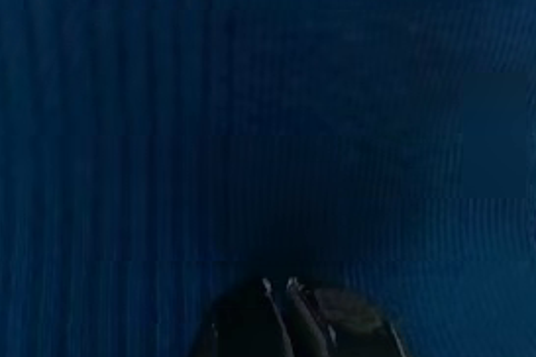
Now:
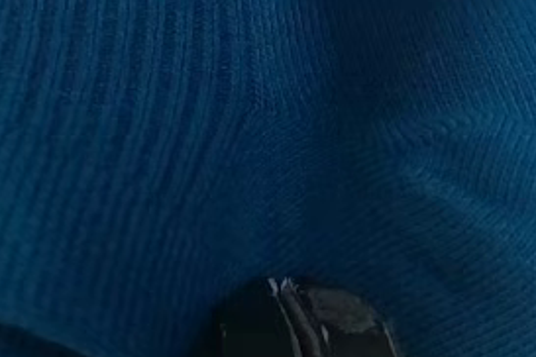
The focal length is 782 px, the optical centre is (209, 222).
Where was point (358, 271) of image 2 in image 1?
moved
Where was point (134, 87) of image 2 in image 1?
moved
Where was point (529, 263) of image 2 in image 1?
moved
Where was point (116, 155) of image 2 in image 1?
moved
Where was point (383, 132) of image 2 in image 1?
moved
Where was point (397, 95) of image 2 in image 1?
moved
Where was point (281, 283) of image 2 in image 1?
on the gripper
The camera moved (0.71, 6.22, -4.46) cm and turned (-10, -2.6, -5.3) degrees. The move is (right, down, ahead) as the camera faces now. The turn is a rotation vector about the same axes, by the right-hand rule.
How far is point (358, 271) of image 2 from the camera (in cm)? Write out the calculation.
Match in image 1: it moved, so can't triangulate
Depth ≈ 9.4 cm
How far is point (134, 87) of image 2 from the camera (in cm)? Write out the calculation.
Match in image 1: it moved, so can't triangulate
Depth ≈ 8.7 cm
